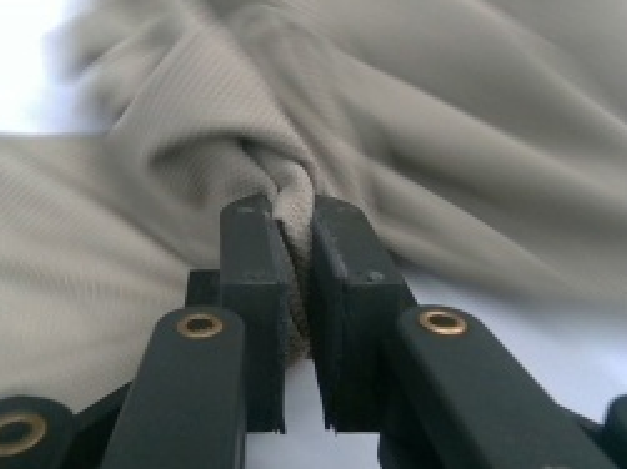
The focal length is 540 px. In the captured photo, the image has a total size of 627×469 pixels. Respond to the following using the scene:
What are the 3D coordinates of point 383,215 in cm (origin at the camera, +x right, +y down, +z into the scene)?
(2.0, -0.5, 16.4)

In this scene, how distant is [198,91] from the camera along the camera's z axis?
0.460 feet

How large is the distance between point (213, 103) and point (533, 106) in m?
0.10

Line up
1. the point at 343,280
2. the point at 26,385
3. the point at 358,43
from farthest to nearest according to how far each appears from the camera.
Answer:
the point at 358,43, the point at 26,385, the point at 343,280

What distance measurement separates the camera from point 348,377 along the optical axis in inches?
3.34

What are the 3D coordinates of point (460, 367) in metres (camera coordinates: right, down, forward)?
(0.017, 0.016, 0.067)

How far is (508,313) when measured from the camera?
166mm

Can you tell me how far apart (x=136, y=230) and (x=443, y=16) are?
120mm

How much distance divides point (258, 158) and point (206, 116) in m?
0.02

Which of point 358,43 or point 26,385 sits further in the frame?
point 358,43

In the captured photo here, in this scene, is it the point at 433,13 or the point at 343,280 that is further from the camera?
the point at 433,13

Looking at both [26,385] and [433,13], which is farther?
[433,13]

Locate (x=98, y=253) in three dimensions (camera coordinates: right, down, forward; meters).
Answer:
(-0.062, 0.005, 0.151)

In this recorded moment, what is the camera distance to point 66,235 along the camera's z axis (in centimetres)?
15.1

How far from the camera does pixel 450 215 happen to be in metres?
0.16

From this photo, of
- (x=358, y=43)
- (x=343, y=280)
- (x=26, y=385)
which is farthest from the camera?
(x=358, y=43)

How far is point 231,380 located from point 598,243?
0.14m

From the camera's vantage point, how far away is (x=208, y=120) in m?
0.14

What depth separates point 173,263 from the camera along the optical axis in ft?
0.50

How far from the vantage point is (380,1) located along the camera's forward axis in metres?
0.19

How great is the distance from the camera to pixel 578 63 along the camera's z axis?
190mm

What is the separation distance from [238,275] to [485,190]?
0.11m

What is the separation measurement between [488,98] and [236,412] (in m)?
0.15
